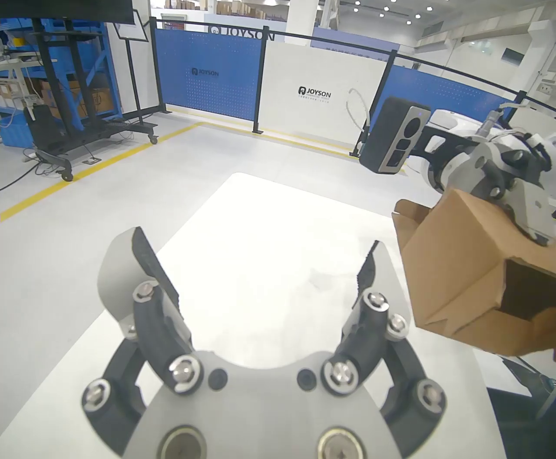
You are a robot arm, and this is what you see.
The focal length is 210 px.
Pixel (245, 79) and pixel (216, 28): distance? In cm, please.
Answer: Looks like 94.0 centimeters.
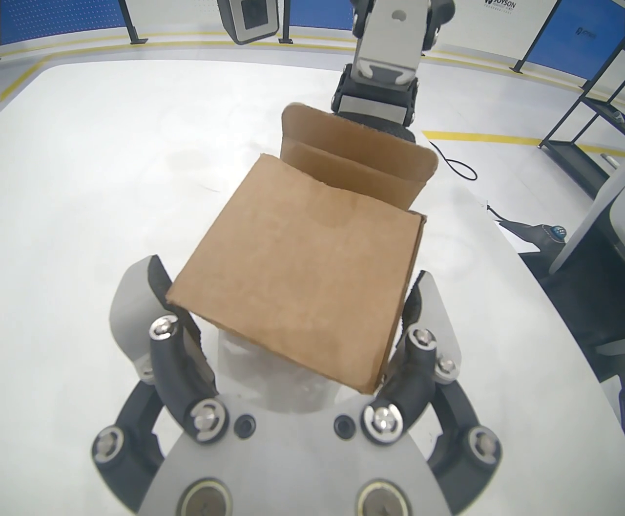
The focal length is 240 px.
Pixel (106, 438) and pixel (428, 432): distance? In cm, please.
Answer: Looks like 16.1 centimeters.
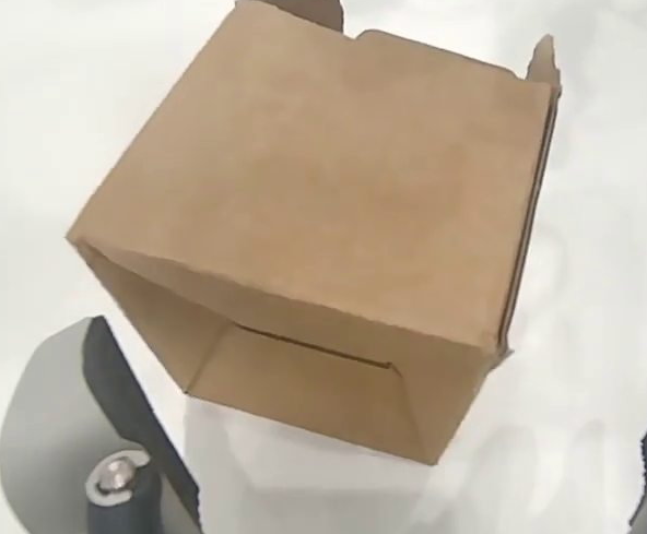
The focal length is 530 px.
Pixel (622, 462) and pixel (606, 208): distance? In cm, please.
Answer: Looks like 10.9 centimeters.
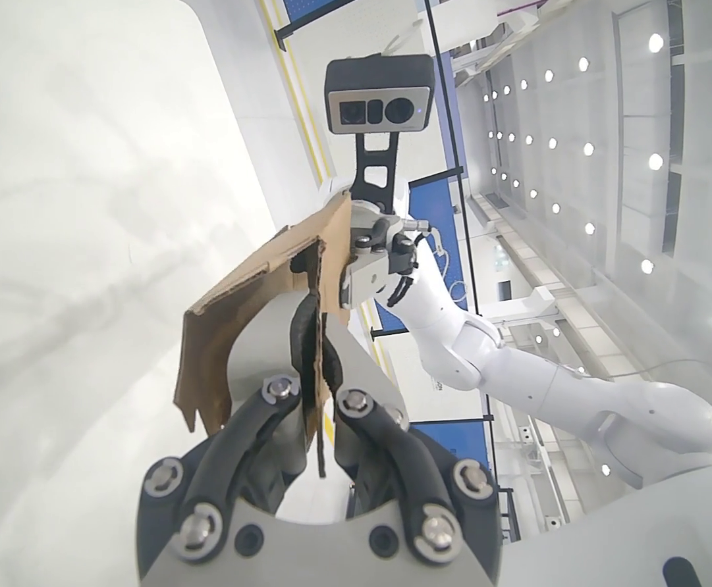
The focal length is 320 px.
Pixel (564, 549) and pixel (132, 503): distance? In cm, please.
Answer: Looks like 43.0 centimeters.
